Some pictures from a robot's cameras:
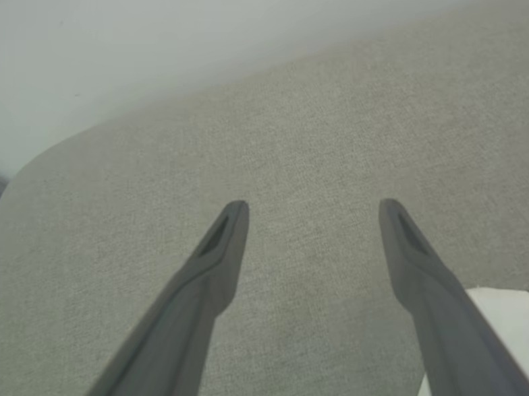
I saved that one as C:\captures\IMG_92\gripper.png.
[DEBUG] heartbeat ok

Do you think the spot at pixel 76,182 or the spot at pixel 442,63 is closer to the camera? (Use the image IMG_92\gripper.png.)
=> spot at pixel 442,63
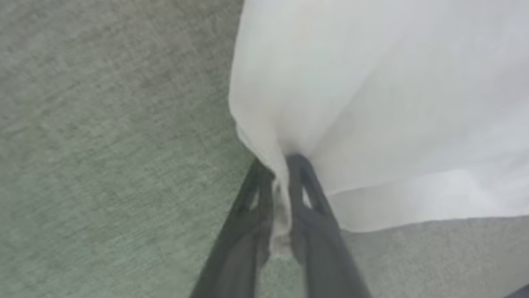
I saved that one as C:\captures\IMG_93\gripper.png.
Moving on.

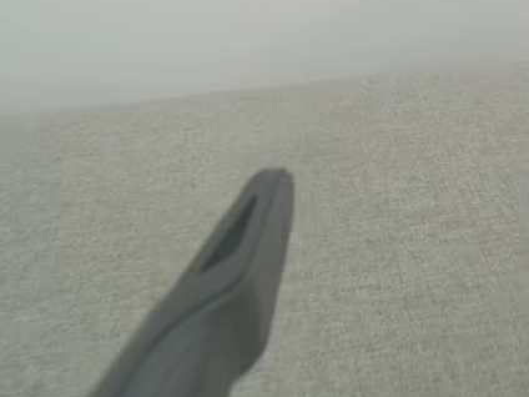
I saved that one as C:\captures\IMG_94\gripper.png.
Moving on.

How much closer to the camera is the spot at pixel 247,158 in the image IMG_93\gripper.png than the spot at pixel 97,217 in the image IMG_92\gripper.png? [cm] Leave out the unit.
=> 23.5
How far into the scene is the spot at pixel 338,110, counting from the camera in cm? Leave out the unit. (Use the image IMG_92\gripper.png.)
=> 30.7
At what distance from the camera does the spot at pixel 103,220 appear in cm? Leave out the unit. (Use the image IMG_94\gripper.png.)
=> 29.1
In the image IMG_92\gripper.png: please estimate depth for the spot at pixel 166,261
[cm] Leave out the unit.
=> 28.2
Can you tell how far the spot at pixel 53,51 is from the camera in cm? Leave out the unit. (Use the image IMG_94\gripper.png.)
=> 58.2
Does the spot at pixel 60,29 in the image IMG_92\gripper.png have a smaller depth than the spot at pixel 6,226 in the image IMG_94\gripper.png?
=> No
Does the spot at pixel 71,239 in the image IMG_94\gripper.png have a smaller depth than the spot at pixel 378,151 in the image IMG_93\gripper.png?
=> No
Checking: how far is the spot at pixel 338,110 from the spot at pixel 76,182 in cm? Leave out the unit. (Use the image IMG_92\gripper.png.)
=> 27.9
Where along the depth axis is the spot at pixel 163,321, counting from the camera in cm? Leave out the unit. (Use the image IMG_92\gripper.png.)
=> 7.2
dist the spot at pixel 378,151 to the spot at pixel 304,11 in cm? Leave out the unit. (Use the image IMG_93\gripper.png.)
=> 4.7
